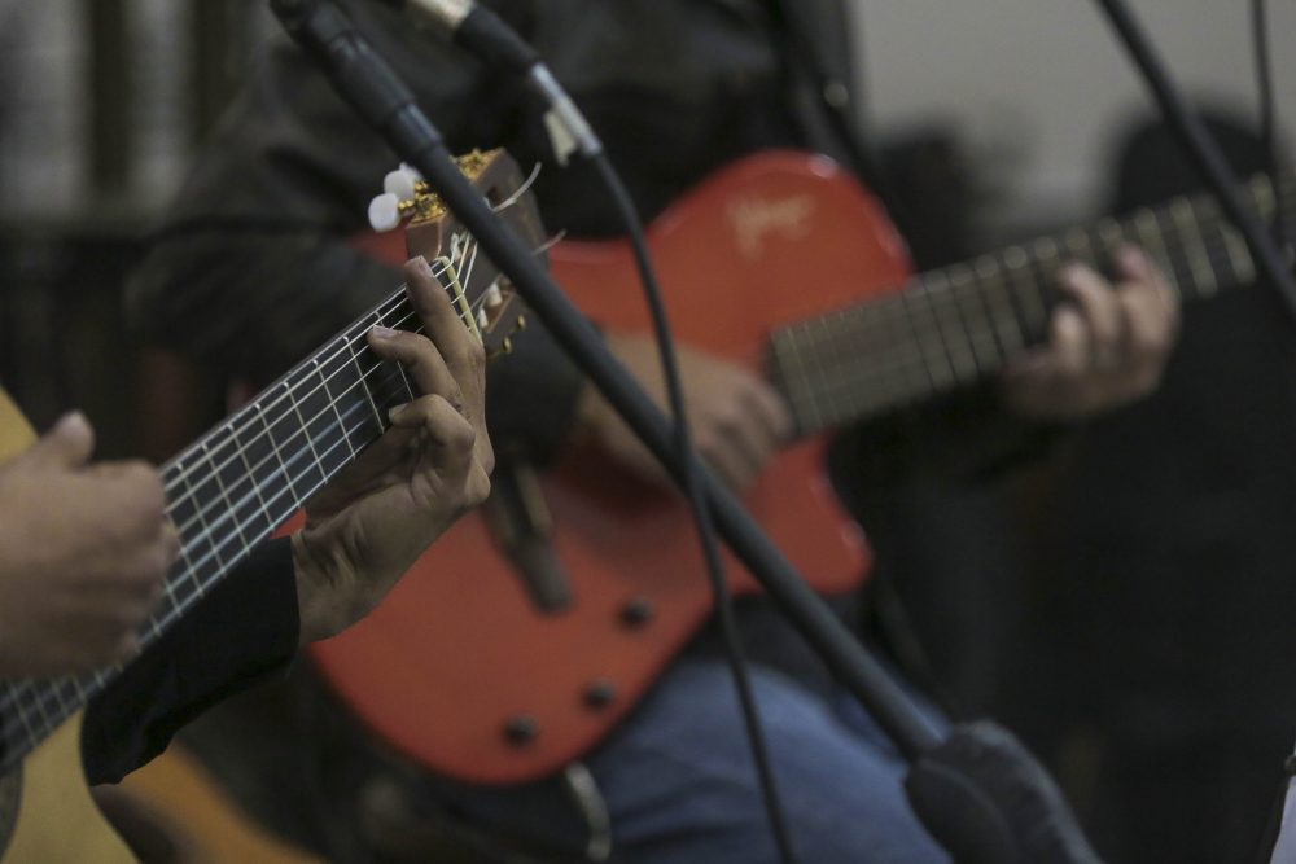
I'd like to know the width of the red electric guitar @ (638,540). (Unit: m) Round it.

0.32

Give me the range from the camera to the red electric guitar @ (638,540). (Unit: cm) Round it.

173

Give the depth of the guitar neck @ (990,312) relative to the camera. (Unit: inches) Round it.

74

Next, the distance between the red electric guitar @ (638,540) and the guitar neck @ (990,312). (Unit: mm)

343

